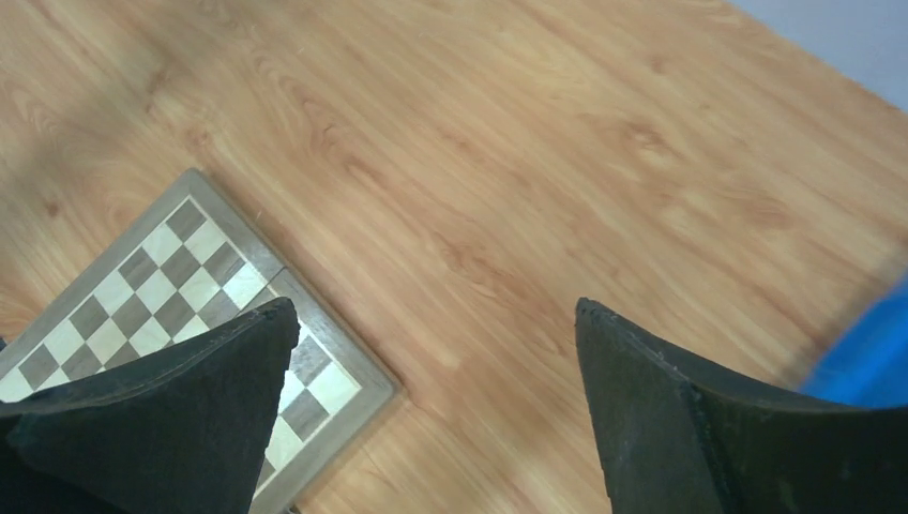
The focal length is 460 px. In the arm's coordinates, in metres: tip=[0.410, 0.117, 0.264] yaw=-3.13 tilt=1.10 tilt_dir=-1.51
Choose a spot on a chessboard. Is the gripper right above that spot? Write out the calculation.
Chessboard: at (191, 270)
Going straight down, the gripper lands at: (471, 340)
Error right in the picture ~ -0.249 m
Error up in the picture ~ 0.062 m
Picture right, in the arm's axes = (cos(yaw), sin(yaw)) = (cos(-3.13), sin(-3.13)) = (-1.000, -0.012)
Picture up, in the arm's axes = (-sin(yaw), cos(yaw)) = (0.012, -1.000)
Move = error right * picture right + error up * picture up = -0.249 * (-1.000, -0.012) + 0.062 * (0.012, -1.000) = (0.250, -0.059) m
New position = tip + move = (0.410, 0.117) + (0.250, -0.059) = (0.660, 0.058) m
Distance to move = sqrt(0.250**2 + (-0.059)**2) = 0.257 m
Lined up (within 0.02 m)? 0.257 >= 0.02, so no
